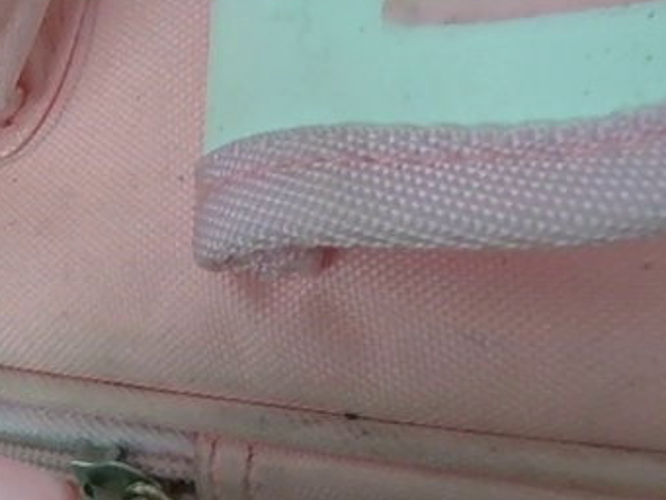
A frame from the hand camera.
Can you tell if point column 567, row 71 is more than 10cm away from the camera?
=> no
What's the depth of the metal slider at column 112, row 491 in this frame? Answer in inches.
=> Around 3.6in.
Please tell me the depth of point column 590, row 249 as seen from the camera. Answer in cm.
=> Looks like 7.9cm.
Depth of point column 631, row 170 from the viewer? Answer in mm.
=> It's about 64mm away.
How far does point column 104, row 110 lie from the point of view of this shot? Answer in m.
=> 0.098m from the camera.
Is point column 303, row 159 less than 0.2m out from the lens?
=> yes
